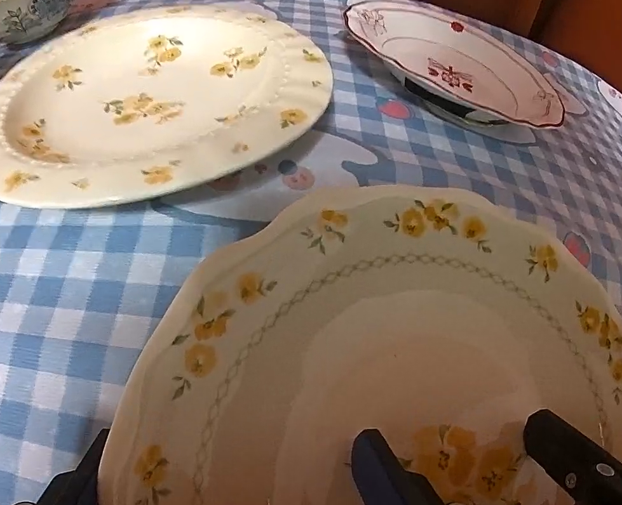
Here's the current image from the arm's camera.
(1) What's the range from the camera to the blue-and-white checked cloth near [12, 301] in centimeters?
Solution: 13.2 cm.
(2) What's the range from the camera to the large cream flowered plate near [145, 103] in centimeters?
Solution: 20.4 cm.
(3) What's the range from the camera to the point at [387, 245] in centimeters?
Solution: 14.3 cm.
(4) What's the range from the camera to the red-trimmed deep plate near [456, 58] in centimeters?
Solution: 29.2 cm.
